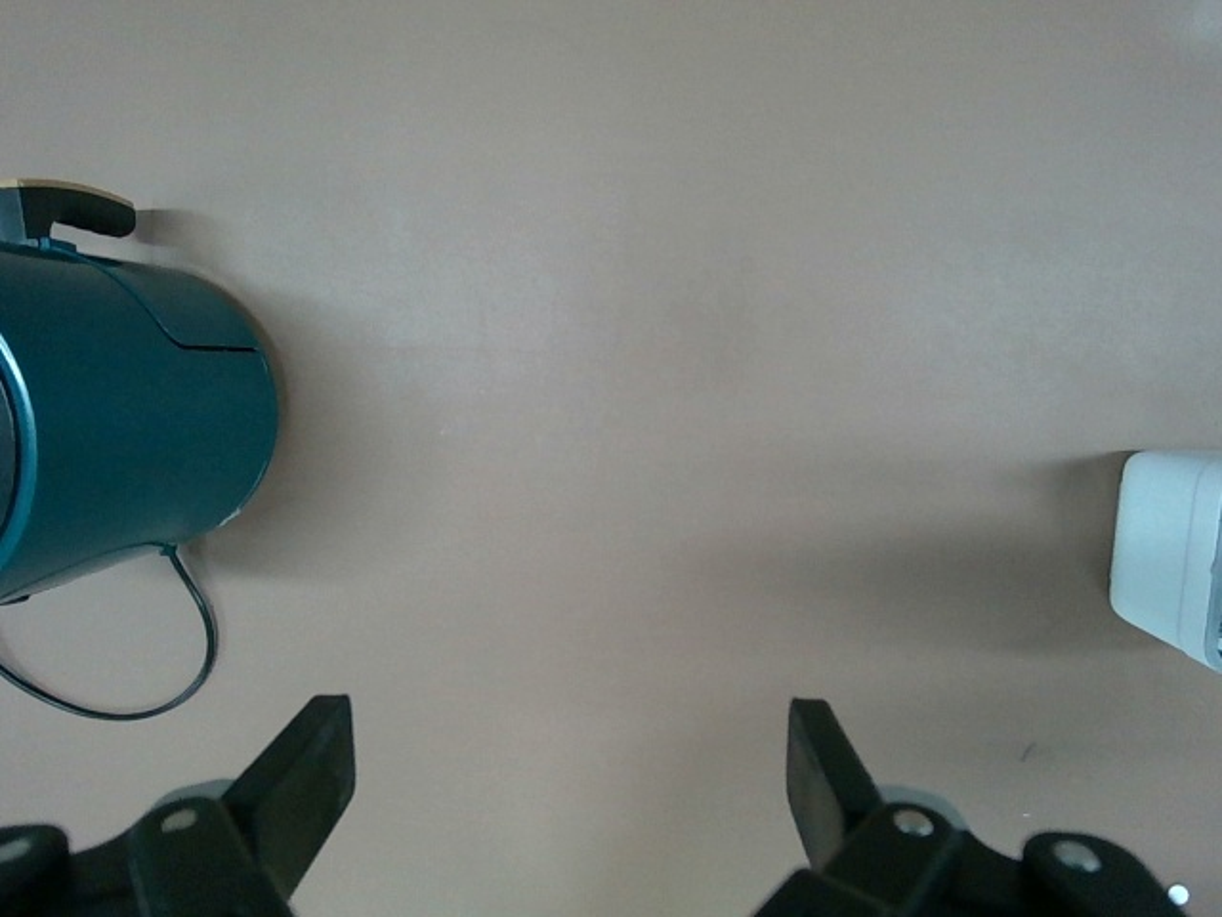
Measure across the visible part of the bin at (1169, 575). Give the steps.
Real span: about 14.2 cm
Opposite edges: (1165, 451), (1165, 642)
Span in the image = 642 - 451 = 191 px
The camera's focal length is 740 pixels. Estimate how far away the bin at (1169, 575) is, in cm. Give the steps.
Distance from the camera = focal length * real span / span in the image = 740 * 14.2 / 191 = 55.0 cm
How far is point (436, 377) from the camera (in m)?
0.615
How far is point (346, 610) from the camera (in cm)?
64.2
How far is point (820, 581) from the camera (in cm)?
62.1
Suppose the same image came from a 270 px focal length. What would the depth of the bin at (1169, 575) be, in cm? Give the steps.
Distance from the camera = focal length * real span / span in the image = 270 * 14.2 / 191 = 20.1 cm
